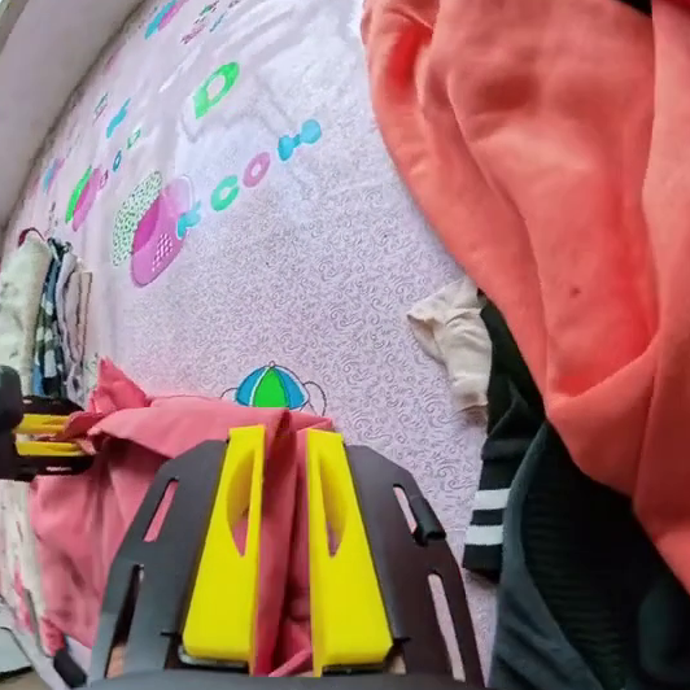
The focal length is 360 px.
Seen from the camera, the surface at (271, 339) lies at a depth of 353 millimeters.
Seen from the camera, the surface at (16, 188) lies at a depth of 1571 millimeters.
Seen from the camera, the surface at (59, 518) lies at a depth of 395 millimeters.
